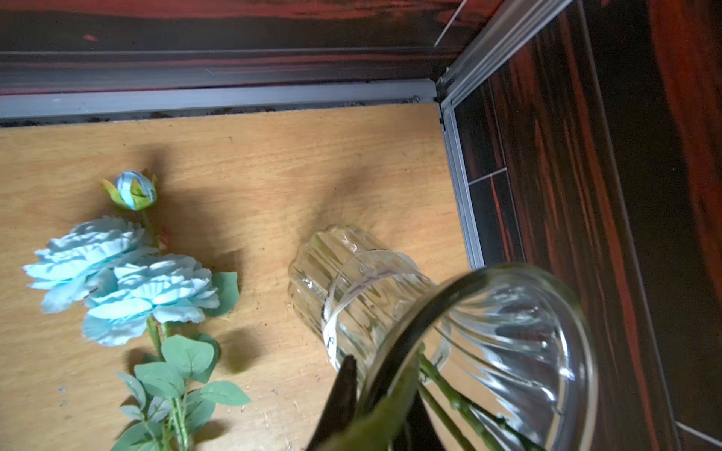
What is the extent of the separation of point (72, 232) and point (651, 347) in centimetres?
45.5

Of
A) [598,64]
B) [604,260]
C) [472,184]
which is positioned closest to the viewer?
[598,64]

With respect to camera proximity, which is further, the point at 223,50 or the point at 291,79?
the point at 291,79

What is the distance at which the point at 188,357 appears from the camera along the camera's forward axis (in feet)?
0.66

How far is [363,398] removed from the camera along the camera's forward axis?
0.07m

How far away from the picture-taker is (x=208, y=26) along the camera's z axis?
0.20 metres

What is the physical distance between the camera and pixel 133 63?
0.22 meters

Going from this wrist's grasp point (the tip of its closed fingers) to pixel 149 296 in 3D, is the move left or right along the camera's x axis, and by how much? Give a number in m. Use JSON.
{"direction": "left", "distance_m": 0.150}

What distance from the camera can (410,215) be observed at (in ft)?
1.02

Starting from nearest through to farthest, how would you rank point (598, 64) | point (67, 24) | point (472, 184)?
point (67, 24) → point (598, 64) → point (472, 184)

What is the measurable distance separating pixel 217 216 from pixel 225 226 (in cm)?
1.2

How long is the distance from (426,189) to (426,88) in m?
0.13

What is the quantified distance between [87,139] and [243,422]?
28.6cm

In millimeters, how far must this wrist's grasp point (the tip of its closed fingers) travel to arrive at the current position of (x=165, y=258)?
195

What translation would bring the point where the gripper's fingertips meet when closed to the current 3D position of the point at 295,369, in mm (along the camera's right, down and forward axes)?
(-72, 89, 163)

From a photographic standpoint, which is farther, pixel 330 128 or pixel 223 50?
pixel 330 128

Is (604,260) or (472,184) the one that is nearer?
(604,260)

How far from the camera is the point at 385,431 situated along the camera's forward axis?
61 mm

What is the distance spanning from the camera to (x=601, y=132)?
214 mm

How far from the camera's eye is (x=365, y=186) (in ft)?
0.98

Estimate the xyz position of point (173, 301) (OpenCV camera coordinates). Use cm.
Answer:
(-14.0, 5.3, 18.3)

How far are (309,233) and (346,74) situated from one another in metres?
0.18

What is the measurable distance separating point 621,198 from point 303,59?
313 mm

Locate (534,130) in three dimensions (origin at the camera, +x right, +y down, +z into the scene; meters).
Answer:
(0.180, -0.092, 0.269)

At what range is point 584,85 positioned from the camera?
21.9cm

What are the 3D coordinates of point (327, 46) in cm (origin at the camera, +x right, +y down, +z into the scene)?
(-3.7, -16.3, 24.8)

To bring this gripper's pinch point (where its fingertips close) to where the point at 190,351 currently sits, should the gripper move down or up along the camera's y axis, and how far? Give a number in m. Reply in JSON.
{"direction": "down", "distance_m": 0.043}
